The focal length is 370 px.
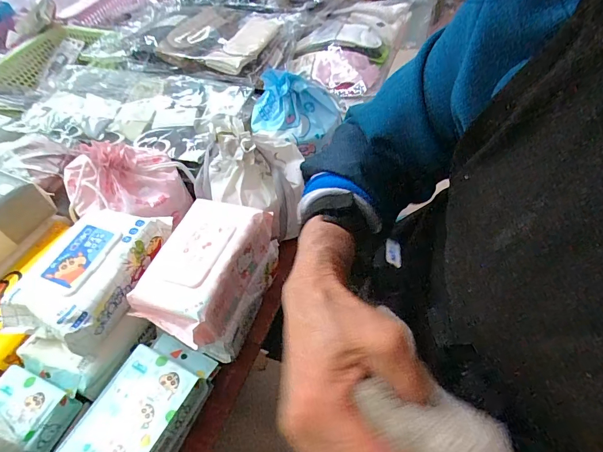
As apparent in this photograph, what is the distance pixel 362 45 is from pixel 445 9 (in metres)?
1.36

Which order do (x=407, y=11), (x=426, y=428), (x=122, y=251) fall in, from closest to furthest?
(x=426, y=428), (x=122, y=251), (x=407, y=11)

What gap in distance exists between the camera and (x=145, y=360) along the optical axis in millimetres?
420

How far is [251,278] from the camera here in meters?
0.49

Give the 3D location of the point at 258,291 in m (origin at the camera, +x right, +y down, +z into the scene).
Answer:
(-0.059, 0.090, 0.511)

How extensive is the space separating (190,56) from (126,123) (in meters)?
0.19

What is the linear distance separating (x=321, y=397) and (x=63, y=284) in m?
0.37

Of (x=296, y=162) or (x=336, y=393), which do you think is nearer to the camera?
(x=336, y=393)

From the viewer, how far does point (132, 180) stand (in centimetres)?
56.9

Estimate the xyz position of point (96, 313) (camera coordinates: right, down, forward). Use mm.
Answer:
(-229, 97, 416)

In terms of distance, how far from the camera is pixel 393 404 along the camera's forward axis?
183 millimetres

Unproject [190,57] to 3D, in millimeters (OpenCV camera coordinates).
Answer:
(-222, -337, 744)

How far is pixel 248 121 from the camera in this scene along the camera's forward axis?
0.70m

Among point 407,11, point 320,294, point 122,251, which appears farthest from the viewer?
point 407,11

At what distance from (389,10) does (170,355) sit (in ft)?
2.92

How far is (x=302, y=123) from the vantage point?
605 millimetres

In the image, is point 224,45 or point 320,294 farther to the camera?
point 224,45

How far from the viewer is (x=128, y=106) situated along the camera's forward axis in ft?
2.26

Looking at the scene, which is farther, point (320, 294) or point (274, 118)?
point (274, 118)

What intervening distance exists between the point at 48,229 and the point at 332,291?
0.54m

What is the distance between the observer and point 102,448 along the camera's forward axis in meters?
0.37

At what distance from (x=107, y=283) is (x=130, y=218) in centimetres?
10.8

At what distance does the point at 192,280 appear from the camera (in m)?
0.42
